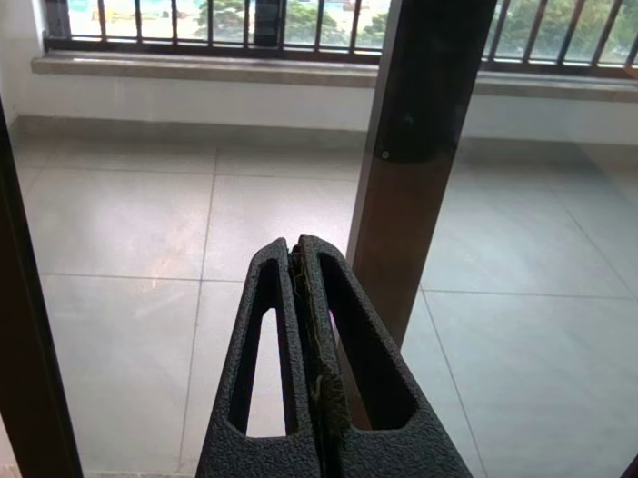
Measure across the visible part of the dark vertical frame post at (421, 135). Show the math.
Actual span ≈ 9.1 cm
Opposite edges: (370, 122), (456, 145)
Span in the image = √((456 - 370)² + (145 - 122)²) = 89 px
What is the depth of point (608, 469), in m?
0.931
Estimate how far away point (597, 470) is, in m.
0.930
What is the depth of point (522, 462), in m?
0.917
